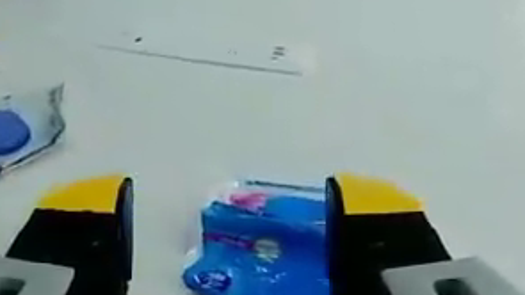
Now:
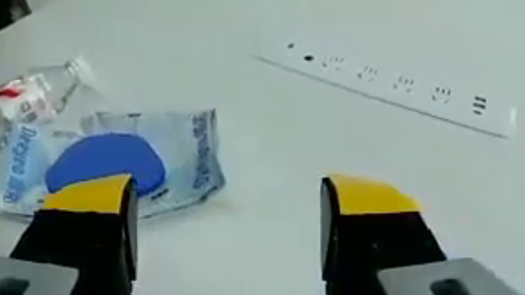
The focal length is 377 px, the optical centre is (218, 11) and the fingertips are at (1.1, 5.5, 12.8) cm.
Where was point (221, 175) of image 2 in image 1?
[63, 123]
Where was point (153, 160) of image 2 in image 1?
[21, 126]
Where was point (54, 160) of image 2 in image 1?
out of view
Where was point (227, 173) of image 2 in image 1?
[67, 121]
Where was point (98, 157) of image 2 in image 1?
out of view
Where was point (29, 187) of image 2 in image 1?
out of view
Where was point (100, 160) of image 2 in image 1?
out of view
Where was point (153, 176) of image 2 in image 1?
[19, 137]
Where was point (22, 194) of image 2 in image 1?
out of view
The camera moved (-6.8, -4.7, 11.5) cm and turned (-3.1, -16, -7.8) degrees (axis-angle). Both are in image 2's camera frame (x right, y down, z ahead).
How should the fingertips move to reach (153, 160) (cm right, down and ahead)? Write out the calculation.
In image 1: (21, 126)
Lens distortion: large, but it mostly cancels out here
Corrected for the turn = (21, 126) rotated by (3.1, 16, 7.8) degrees = (131, 76)
Shift in y = 76 - 160 = -84 px
Pixels from centre = 76 - 11 = 65 px
Depth = (focal length * move down - pixels from centre * move ahead) / shift = (377 * (-4.7) - 65 * 11.5) / (-84) = (-1771.9 - 747.5) / (-84) = -2519.4 / (-84) = 30.0 cm
Right of the camera ≈ -5.6 cm
Down from the camera ≈ 12.7 cm
From the fingertips = (right, down, depth) - fingertips = (-5.6, 12.7, 30.0) - (1.1, 5.5, 12.8) = (-6.7, 7.2, 17.2) cm
Between the fingers? no
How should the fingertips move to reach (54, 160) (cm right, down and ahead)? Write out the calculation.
In image 1: out of view, so can't triangulate
Depth by eye ≈ 31.5 cm
Right of the camera ≈ -15.8 cm
Down from the camera ≈ 14.3 cm
From the fingertips = (right, down, depth) - fingertips = (-15.8, 14.3, 31.5) - (1.1, 5.5, 12.8) = (-16.9, 8.8, 18.7) cm
Between the fingers? no
